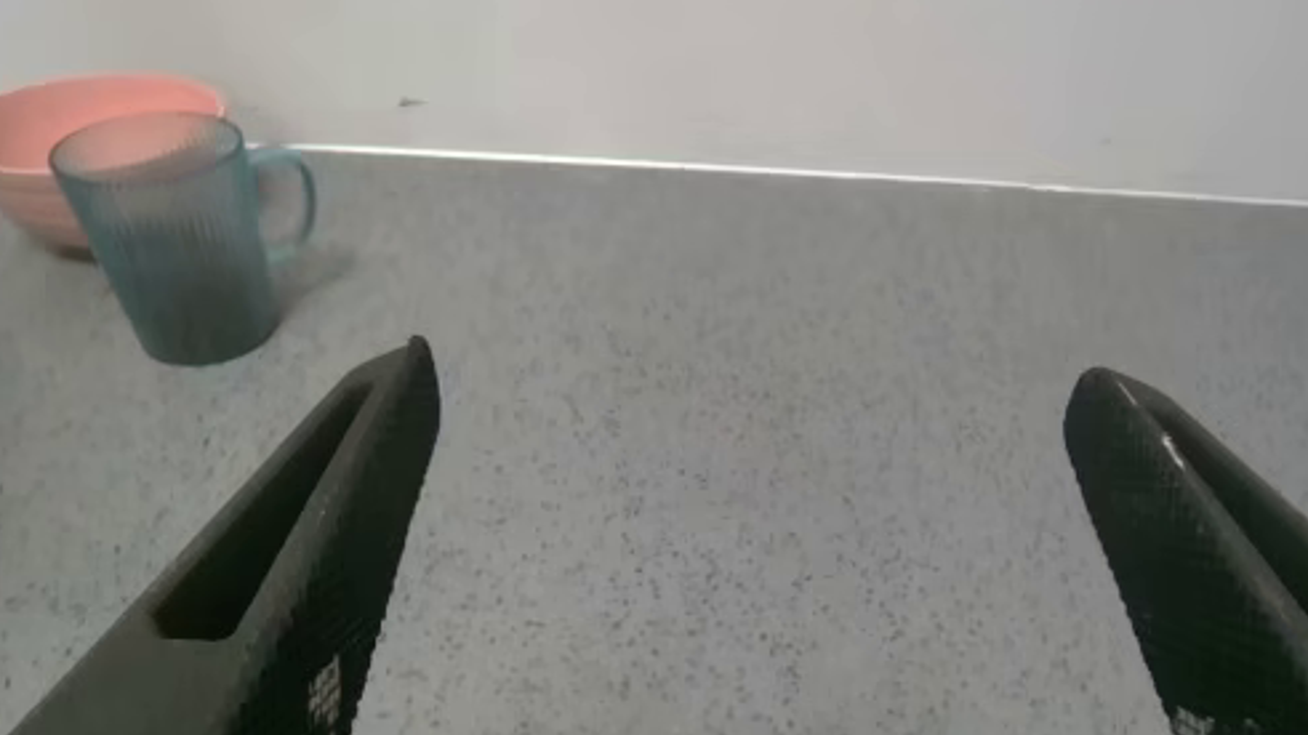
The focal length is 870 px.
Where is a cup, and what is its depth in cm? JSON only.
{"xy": [209, 299], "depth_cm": 43.9}
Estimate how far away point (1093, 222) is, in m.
0.67
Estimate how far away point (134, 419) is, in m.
0.43
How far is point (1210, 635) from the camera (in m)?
0.09
